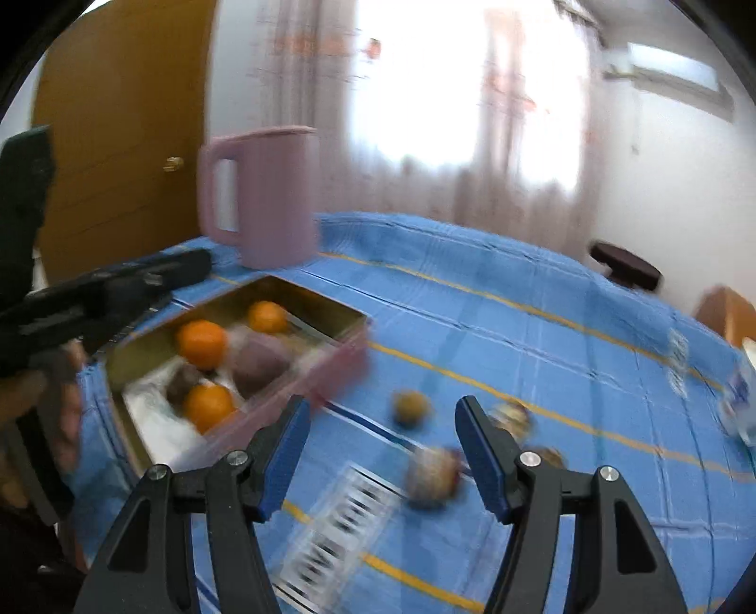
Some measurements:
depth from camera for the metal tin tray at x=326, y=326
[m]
0.272 m
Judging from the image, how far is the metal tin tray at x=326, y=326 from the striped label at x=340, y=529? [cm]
18.2 cm
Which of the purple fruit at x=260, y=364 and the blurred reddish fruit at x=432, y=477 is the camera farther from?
the purple fruit
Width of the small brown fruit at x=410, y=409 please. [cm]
2.5 cm
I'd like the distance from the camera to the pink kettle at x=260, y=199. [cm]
36.1 cm
